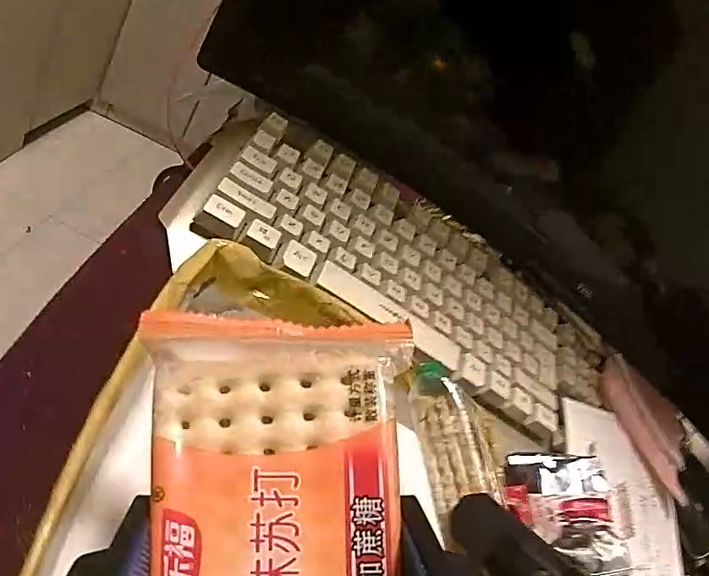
Need to know if the gold-rimmed tray at (75, 464) is further from the camera than point (666, 63). Reply YES or NO. NO
Please compute the straight-line distance between the gold-rimmed tray at (75, 464) and the orange cracker pack at (274, 557). Report lengths in millimetres. A rough figure will do. Digits only. 62
Of the orange cracker pack at (274, 557) and the keyboard at (388, 253), which lies nearer to the camera? orange cracker pack
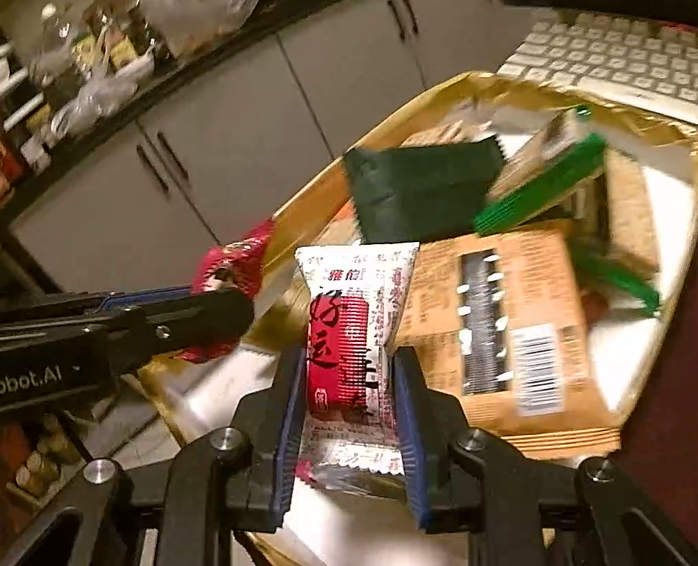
Please compute the straight-line distance between the tan packet at (500, 333) and the gold tray at (694, 223). Report lengths in millimetres. A rough figure will do. Digits only. 107
Of the tan packet at (500, 333) and point (187, 237), which lies nearer to the camera? tan packet at (500, 333)
